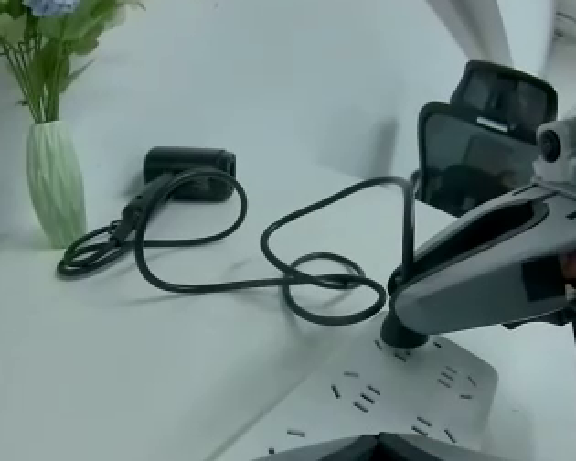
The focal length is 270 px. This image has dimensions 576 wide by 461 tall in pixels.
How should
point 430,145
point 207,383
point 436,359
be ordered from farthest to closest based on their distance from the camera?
point 430,145
point 207,383
point 436,359

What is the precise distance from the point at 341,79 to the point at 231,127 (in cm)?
33.7

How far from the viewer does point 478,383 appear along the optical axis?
0.369ft

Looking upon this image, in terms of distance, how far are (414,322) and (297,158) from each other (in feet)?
2.030

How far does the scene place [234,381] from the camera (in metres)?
0.158

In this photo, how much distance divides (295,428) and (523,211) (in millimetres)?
163

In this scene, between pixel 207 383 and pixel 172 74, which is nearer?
pixel 207 383

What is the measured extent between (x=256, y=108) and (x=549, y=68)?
17.440 ft

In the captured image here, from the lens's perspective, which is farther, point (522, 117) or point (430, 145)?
point (430, 145)

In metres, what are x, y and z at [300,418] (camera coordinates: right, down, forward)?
(0.001, 0.081, 0.105)

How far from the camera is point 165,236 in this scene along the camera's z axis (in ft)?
1.058

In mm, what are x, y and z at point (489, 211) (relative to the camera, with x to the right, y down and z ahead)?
(115, -16, 134)

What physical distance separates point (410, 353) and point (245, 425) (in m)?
0.102

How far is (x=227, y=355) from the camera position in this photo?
17.6cm

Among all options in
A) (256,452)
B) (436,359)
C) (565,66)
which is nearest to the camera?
(256,452)

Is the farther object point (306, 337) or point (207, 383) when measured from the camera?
point (306, 337)

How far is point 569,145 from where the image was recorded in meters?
0.083

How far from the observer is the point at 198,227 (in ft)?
1.138

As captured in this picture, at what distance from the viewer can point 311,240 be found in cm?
33.3

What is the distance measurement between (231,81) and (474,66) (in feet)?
2.403

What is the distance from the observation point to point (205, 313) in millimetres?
213

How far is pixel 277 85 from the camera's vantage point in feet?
1.866

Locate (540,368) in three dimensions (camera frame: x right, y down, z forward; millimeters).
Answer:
(208, 112, 147)
